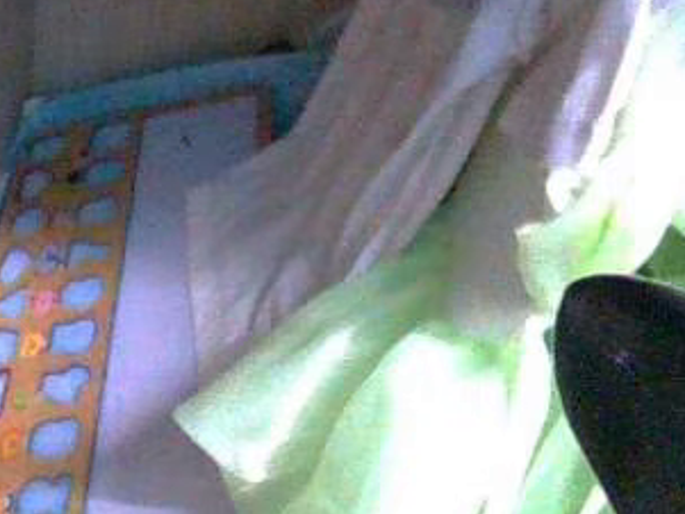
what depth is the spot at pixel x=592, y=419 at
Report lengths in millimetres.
Around 100 millimetres.

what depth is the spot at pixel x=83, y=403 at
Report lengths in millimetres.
Around 499 millimetres.

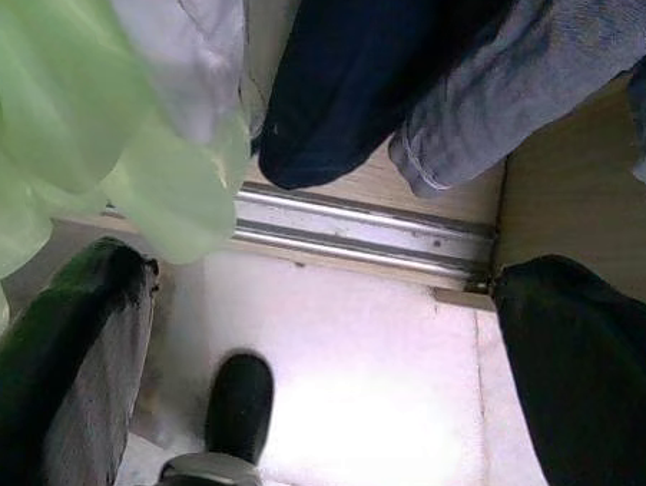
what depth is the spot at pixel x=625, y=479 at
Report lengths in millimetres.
Around 69 millimetres.

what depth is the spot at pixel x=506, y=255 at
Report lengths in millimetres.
Around 533 millimetres.

